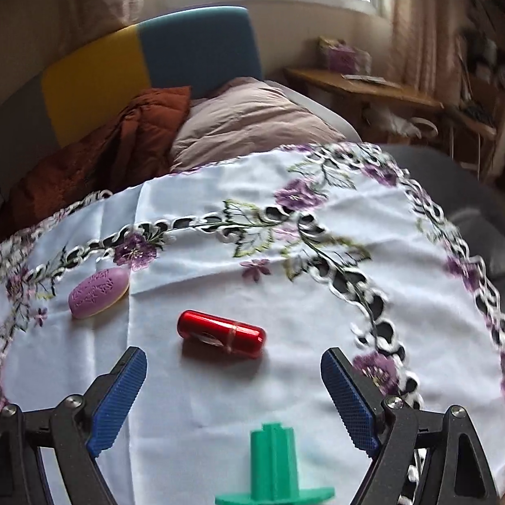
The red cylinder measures 2.3 cm across.
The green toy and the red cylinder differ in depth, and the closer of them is the green toy.
